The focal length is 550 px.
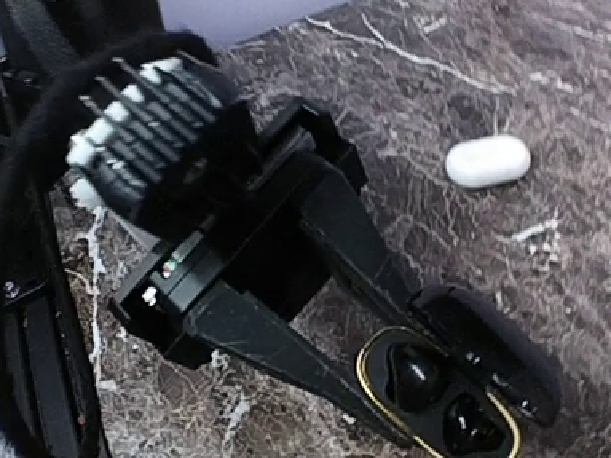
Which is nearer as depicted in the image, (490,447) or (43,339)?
(490,447)

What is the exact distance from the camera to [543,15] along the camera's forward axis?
575 millimetres

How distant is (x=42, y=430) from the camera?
31.4 cm

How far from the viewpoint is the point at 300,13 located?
0.703m

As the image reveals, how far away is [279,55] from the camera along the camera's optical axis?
0.588 m

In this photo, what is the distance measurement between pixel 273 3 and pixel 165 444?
568mm

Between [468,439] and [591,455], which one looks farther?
[591,455]

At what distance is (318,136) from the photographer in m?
0.191

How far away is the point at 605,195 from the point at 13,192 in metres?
0.397

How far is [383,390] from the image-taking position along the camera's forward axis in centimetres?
14.2

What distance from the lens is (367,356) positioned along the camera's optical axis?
14.6cm

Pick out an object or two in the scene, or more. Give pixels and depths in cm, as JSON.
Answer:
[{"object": "case", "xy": [449, 399], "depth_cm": 14.0}]

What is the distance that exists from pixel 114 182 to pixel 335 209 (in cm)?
8.4

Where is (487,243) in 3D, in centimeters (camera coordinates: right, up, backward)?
(12.5, -0.9, -36.3)

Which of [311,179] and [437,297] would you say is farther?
[311,179]

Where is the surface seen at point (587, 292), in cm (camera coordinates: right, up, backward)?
(18.3, -3.9, -32.0)

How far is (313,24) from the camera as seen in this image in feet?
2.070
